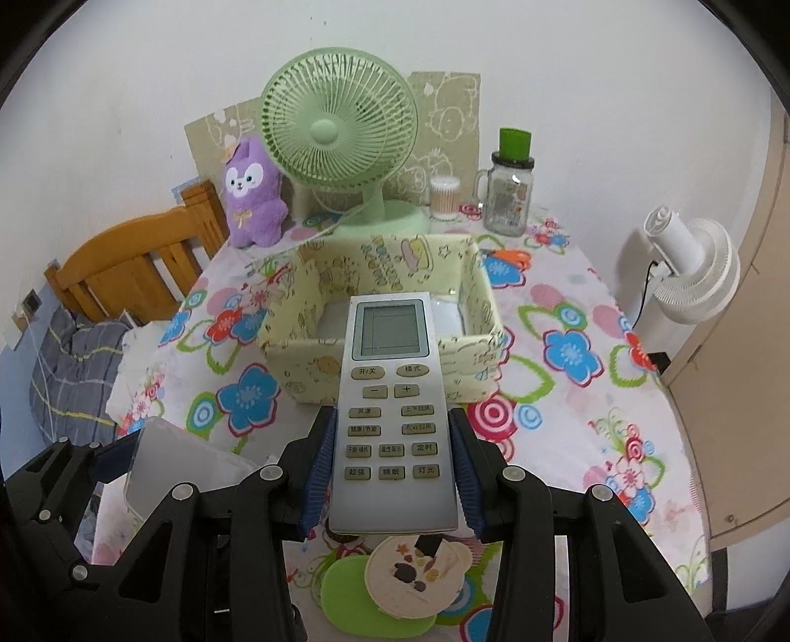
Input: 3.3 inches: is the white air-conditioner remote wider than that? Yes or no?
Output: No
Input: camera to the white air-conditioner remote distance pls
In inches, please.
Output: 3.8 inches
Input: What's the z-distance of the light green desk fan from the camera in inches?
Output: 10.9 inches
